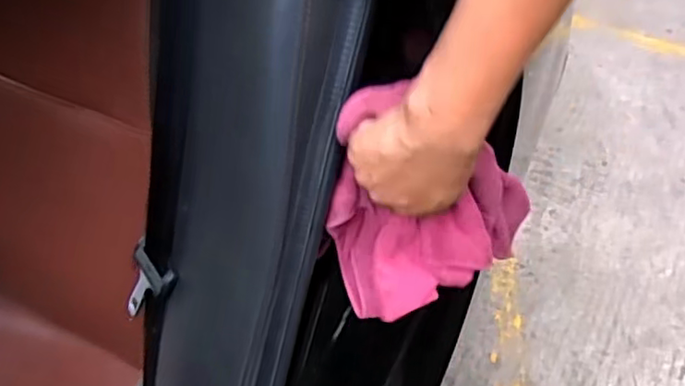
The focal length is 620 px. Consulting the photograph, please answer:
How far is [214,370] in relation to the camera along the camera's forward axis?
23.74 inches

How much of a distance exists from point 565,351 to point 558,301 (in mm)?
120

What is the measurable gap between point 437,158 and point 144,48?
1.014 ft

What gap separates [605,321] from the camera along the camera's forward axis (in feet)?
4.498

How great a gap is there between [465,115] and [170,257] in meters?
0.323

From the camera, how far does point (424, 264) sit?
550mm

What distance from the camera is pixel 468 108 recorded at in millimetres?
389

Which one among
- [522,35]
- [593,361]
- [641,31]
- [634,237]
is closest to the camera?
[522,35]

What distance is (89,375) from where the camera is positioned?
788 millimetres

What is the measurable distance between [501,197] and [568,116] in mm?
1332

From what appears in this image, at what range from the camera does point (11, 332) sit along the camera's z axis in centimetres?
81.9

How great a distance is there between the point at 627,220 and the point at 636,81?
49.8 centimetres

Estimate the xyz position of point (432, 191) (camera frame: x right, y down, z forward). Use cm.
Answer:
(6.4, -0.1, 44.2)

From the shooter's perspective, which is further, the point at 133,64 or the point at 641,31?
the point at 641,31

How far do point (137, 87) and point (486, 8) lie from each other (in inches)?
14.15

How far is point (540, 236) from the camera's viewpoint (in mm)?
1516

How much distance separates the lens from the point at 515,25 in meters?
0.359

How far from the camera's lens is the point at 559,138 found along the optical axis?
5.547 ft

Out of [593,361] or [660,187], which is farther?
[660,187]

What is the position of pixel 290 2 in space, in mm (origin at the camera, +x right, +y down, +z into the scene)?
(-38, -139, 456)

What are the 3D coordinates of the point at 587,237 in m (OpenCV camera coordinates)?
(0.596, 0.109, 1.517)

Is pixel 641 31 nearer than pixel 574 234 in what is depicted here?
No

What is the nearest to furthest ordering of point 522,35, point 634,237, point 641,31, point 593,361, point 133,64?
point 522,35, point 133,64, point 593,361, point 634,237, point 641,31
